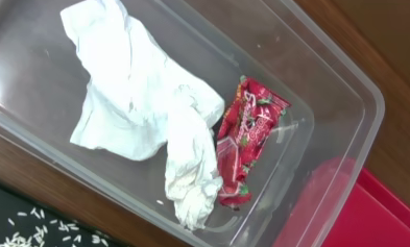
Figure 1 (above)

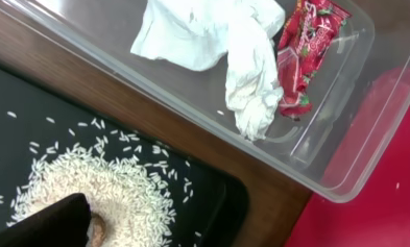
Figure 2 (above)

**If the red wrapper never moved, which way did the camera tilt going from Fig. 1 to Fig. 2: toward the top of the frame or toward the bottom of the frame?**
Toward the bottom of the frame

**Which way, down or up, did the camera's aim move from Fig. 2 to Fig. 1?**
Up

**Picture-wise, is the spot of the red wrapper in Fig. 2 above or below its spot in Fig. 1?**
Above

